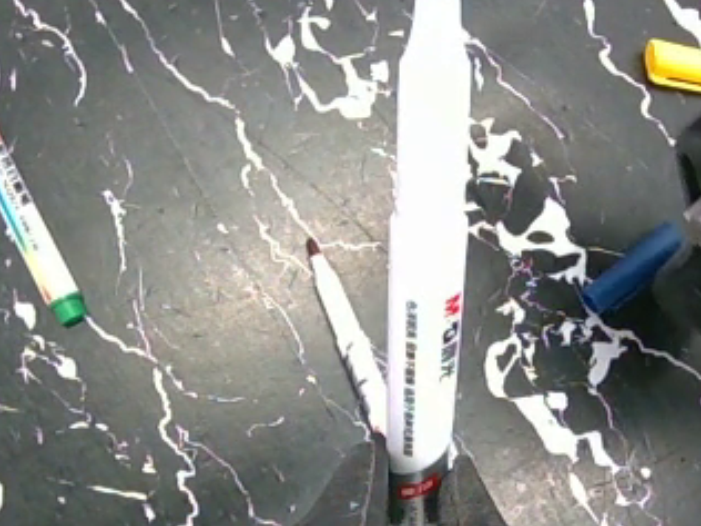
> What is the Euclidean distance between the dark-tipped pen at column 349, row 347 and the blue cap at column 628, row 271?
10.2cm
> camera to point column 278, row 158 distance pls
30.9cm
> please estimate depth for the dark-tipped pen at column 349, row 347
29.4cm
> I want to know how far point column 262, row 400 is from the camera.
29.6cm
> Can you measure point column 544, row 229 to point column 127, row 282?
14.6cm
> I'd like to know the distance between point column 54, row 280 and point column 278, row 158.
8.4cm
